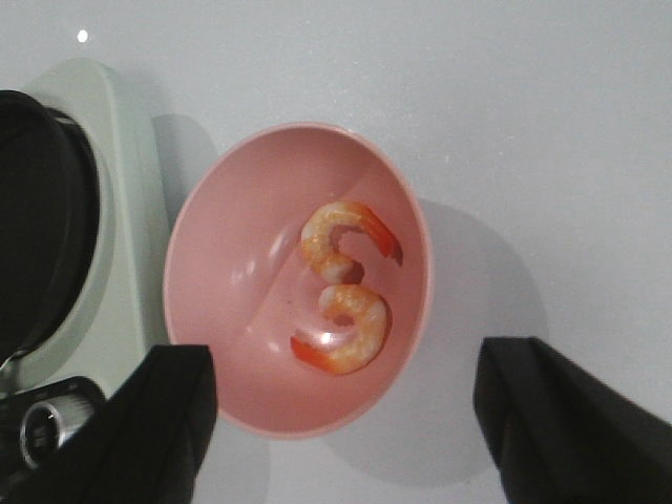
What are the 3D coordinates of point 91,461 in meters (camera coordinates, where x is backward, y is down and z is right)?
(-0.073, 0.031, -0.034)

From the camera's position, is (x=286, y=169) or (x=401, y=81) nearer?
(x=286, y=169)

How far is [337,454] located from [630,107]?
0.209m

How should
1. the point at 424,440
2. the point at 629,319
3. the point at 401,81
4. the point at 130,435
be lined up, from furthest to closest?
1. the point at 401,81
2. the point at 424,440
3. the point at 629,319
4. the point at 130,435

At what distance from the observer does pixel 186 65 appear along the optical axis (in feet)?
1.125

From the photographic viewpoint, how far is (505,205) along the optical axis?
24.1cm

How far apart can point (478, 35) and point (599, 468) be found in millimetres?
230

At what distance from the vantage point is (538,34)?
0.806 ft

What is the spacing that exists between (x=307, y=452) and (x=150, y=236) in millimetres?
143

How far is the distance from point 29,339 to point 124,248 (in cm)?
6.7

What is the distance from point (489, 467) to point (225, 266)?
156mm

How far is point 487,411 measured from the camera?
100mm

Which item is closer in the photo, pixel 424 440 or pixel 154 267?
pixel 424 440

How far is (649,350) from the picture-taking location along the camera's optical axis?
0.207 m

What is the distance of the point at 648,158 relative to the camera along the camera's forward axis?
0.715 feet

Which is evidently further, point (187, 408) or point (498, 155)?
point (498, 155)

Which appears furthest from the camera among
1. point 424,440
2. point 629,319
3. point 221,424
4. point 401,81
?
point 221,424

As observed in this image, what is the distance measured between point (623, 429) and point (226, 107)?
0.291m

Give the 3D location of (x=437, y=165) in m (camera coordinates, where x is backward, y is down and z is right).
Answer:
(-0.257, -0.037, 0.052)

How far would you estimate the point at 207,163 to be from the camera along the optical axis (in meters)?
0.321

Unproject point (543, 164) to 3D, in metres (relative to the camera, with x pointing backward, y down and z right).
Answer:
(-0.236, -0.034, 0.095)

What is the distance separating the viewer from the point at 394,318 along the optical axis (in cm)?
24.4

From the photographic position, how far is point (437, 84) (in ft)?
0.862
